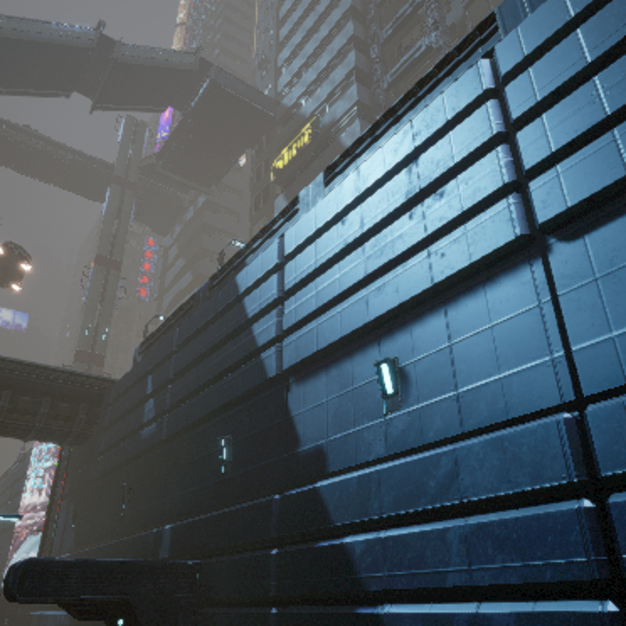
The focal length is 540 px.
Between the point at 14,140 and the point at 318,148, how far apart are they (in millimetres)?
31084

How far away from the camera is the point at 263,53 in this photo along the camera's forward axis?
5287cm

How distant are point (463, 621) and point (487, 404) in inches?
102

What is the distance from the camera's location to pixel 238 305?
45.3ft

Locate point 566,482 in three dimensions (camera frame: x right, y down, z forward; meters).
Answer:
(2.72, 1.81, 5.63)

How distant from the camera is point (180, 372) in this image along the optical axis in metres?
15.9

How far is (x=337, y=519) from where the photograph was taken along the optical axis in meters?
8.46

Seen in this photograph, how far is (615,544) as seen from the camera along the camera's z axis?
5142 mm

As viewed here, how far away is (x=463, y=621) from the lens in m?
6.16

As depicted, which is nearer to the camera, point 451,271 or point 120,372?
point 451,271

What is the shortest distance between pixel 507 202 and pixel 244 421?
760 cm

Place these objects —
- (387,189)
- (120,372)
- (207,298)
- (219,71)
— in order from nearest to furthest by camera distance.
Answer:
(387,189), (207,298), (219,71), (120,372)

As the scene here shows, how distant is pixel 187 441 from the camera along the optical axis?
47.8 ft

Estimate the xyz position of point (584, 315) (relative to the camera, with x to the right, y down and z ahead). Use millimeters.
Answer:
(3208, 31, 6220)

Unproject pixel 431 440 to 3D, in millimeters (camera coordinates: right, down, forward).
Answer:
(1708, 1820, 7609)

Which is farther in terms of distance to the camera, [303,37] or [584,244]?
[303,37]

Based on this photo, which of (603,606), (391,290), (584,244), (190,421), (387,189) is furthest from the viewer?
(190,421)

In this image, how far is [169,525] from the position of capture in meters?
13.7

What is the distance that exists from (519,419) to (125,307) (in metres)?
77.0

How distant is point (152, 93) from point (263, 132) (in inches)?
349

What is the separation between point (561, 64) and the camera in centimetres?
730

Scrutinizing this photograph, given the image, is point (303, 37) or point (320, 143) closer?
point (320, 143)

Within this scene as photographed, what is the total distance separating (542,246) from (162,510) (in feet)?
39.9
